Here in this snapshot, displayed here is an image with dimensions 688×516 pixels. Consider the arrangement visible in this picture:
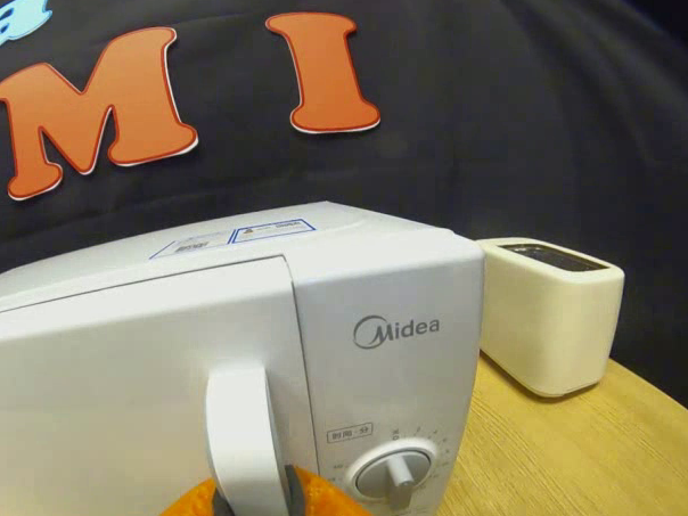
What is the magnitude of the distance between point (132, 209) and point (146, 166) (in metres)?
0.086

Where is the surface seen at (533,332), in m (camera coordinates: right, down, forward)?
(0.208, 0.076, 0.347)

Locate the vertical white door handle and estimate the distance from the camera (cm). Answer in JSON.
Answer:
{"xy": [242, 416], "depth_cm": 9.6}

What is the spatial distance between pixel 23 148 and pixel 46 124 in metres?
0.066

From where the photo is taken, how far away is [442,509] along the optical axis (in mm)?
229

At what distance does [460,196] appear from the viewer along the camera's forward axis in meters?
0.663

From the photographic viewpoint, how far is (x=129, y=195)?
1.730 ft

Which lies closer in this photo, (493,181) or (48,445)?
(48,445)

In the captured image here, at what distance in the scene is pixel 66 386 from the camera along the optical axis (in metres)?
0.094

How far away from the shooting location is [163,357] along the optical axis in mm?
103

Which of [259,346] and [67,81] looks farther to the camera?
[67,81]

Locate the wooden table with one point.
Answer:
(572, 474)

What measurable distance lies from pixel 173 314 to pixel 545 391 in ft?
1.308

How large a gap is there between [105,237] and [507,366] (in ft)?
2.142

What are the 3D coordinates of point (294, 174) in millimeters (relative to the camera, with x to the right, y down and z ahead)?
(-76, -159, 593)

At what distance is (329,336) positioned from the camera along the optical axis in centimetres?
11.9

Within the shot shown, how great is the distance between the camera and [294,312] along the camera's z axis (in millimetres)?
113

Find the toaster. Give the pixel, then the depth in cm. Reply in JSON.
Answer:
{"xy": [549, 318], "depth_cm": 32.5}

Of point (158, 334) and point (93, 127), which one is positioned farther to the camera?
point (93, 127)

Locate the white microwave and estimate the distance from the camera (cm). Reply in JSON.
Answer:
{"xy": [71, 416], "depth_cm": 9.6}

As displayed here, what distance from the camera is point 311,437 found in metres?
0.127
